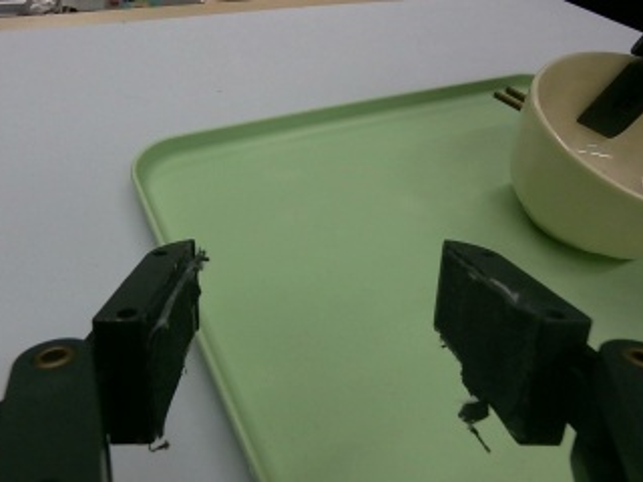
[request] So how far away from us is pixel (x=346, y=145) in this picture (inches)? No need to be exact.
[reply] 12 inches.
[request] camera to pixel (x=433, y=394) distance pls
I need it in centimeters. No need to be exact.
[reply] 19 centimeters.
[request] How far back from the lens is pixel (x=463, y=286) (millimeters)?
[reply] 96 millimeters.
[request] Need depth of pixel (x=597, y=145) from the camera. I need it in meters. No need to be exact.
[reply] 0.29 meters.
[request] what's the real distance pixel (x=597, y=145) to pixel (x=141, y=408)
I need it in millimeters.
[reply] 315 millimeters.
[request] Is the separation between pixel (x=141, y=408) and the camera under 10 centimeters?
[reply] Yes.
